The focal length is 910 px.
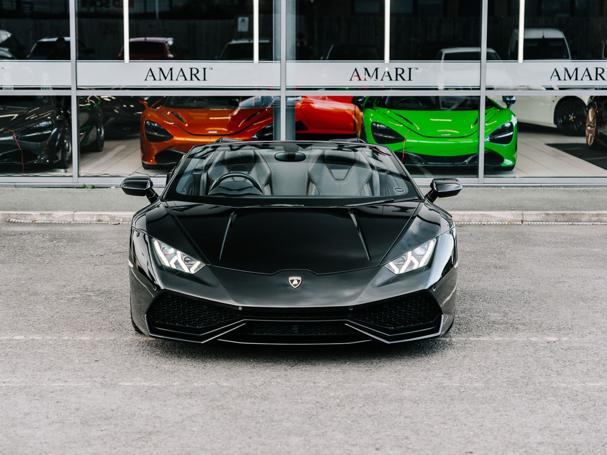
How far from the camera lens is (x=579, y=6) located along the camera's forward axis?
1262cm

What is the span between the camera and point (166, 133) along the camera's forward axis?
1281cm

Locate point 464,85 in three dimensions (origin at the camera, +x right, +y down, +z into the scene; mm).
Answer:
(2289, -2021, 12917)

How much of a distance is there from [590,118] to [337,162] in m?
7.75

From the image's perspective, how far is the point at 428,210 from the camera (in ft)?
19.7

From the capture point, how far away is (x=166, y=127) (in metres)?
12.8

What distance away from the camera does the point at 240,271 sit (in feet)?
17.0

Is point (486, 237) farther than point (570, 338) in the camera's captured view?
Yes

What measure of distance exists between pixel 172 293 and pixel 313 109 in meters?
8.22

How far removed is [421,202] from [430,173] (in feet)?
23.0

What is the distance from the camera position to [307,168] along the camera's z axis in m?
6.46

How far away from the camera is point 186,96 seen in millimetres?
12787

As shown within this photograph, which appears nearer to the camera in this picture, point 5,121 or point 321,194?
point 321,194

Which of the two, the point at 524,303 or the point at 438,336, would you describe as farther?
the point at 524,303

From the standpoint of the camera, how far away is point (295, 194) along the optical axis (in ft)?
20.3

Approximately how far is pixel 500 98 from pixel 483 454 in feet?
31.8

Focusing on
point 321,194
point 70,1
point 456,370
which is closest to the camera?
point 456,370

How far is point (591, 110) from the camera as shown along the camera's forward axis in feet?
43.0

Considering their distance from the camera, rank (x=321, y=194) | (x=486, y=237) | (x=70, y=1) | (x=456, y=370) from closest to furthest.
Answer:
1. (x=456, y=370)
2. (x=321, y=194)
3. (x=486, y=237)
4. (x=70, y=1)

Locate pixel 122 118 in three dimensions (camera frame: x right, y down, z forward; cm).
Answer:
(-255, -153, 1276)

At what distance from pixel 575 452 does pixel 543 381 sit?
1.04m

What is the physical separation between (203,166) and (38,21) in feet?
23.4

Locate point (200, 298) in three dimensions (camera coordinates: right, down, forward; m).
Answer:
(-0.58, 0.40, 5.08)
